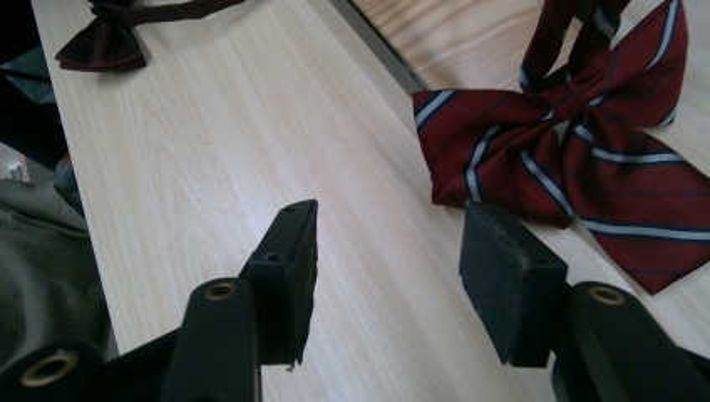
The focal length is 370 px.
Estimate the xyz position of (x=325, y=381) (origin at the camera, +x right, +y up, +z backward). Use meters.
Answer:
(-0.015, -0.092, -0.185)

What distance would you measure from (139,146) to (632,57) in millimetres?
295

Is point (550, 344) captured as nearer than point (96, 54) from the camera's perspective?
Yes

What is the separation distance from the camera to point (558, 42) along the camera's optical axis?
0.479 ft

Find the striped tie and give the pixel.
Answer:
(578,143)

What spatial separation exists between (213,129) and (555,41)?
0.21m

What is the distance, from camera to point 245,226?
0.726 ft

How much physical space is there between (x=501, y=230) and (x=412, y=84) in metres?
0.16

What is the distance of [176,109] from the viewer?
0.859 feet

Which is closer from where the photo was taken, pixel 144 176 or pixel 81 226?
pixel 144 176

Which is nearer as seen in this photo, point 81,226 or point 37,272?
point 37,272

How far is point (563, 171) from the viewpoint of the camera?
174 millimetres

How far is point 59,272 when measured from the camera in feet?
0.96

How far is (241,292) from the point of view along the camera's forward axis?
0.07 metres

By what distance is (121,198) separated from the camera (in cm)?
25.0

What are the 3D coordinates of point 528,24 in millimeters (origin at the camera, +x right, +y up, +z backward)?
(99, 101, -206)

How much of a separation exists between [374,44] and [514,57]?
84 millimetres

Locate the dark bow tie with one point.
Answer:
(101, 46)

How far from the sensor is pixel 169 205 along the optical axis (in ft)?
0.78
